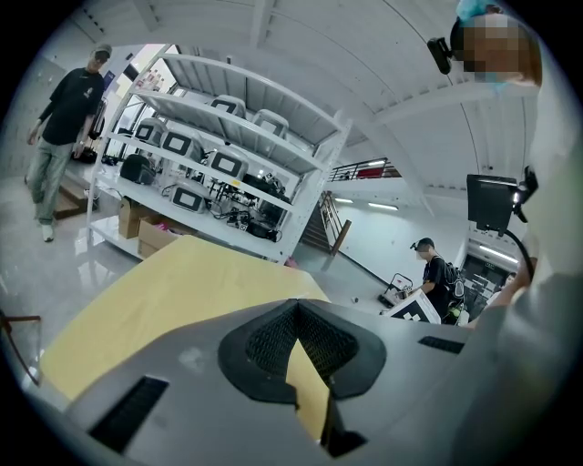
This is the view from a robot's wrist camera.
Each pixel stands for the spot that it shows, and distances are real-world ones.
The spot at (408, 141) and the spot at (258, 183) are eight feet apart.
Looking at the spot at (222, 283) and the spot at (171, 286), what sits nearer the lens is the spot at (171, 286).
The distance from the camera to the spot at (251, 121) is three feet.
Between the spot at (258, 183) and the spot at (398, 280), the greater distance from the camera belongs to the spot at (398, 280).
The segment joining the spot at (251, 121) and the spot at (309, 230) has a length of eleven feet.
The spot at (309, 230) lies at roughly thirteen feet from the camera.
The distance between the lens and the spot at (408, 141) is five feet.
